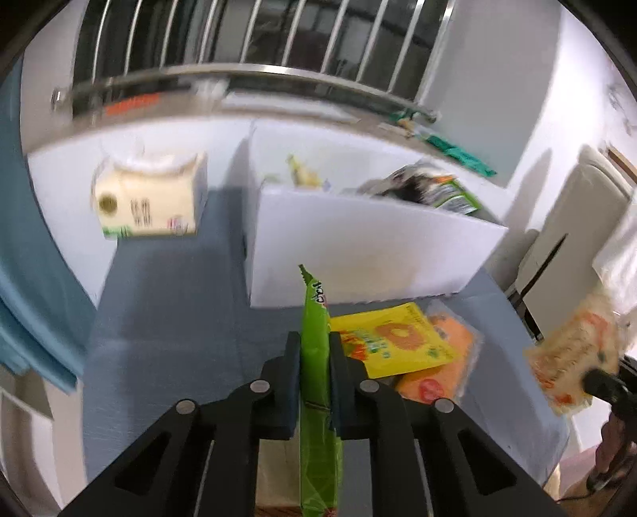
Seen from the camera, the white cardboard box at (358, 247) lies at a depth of 19 centimetres.
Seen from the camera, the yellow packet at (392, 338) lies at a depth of 19 centimetres.
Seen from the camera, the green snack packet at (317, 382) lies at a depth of 9 centimetres.
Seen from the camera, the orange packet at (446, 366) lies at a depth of 20 centimetres.
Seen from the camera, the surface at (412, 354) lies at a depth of 19 centimetres.
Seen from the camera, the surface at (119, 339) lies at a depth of 15 centimetres.
